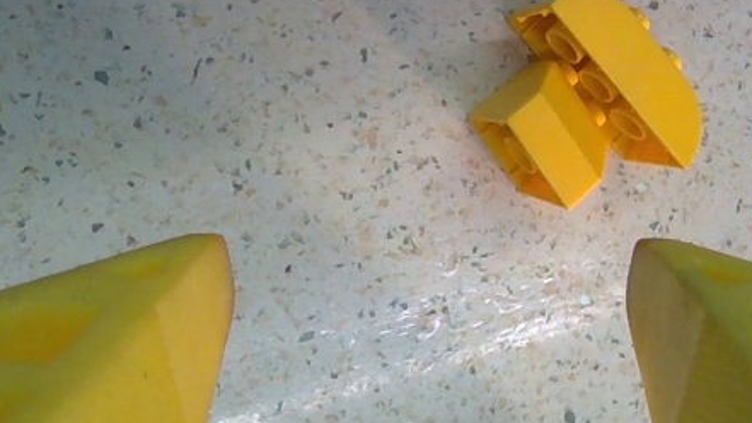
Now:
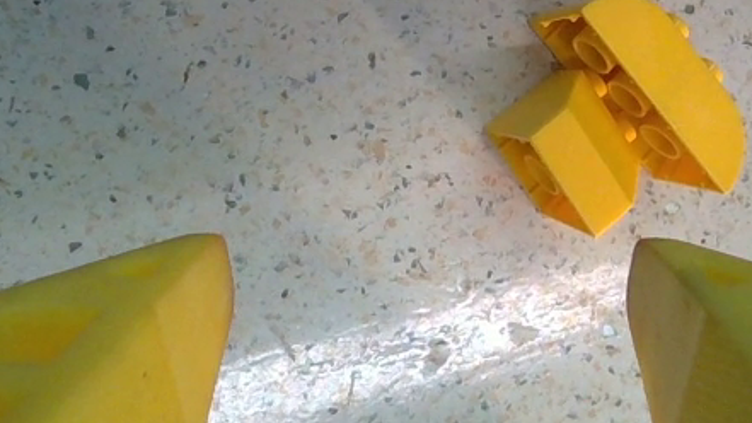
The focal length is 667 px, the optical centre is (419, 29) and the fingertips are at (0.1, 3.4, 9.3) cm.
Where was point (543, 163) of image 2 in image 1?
[520, 144]
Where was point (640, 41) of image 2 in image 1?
[605, 33]
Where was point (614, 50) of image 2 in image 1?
[582, 41]
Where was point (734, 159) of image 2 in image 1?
[692, 138]
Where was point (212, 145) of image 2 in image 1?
[220, 134]
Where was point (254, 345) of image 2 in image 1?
[261, 316]
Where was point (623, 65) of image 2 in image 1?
[591, 55]
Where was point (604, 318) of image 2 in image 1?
[581, 288]
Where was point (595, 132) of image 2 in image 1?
[568, 116]
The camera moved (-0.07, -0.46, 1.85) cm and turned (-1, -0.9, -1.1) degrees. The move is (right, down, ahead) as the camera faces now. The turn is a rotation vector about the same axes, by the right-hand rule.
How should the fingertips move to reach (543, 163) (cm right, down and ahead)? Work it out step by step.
Match in image 1: (520, 144)
Lens distortion: small
Corrected for the turn = (520, 144) rotated by (1, 0.9, 1.1) degrees = (528, 134)
Shift in y = 134 - 163 = -29 px
Pixels from centre = 134 - 29 = 105 px
Depth = (focal length * move down - pixels from centre * move ahead) / shift = (667 * (-0.46) - 105 * 1.85) / (-29) = (-306.82 - 194.25) / (-29) = -501.07 / (-29) = 17.3 cm
Right of the camera = (x - centre x) * depth / focal length = (543 - 419) * 17.3 / 667 = 3.2 cm
Down from the camera = (y - centre y) * depth / focal length = (163 - 29) * 17.3 / 667 = 3.5 cm
Offset = (right, down, depth) - fingertips = (3.2, 3.5, 17.3) - (0.1, 3.4, 9.3) = (3.1, 0.1, 8.0) cm
Between the fingers? no
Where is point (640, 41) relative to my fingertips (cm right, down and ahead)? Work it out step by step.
Match in image 1: (605, 33)
Lens distortion: small
Corrected for the turn = (605, 33) rotated by (1, 0.9, 1.1) degrees = (616, 25)
Shift in x = 616 - 640 = -24 px
Pixels from centre = 616 - 419 = 197 px
Depth = (focal length * move right - pixels from centre * move ahead) / shift = (667 * (-0.07) - 197 * 1.85) / (-24) = (-46.69 - 364.45) / (-24) = -411.14 / (-24) = 17.1 cm
Right of the camera = (x - centre x) * depth / focal length = (640 - 419) * 17.1 / 667 = 5.7 cm
Down from the camera = (y - centre y) * depth / focal length = (41 - 29) * 17.1 / 667 = 0.3 cm
Offset = (right, down, depth) - fingertips = (5.7, 0.3, 17.1) - (0.1, 3.4, 9.3) = (5.6, -3.1, 7.8) cm
Between the fingers? no
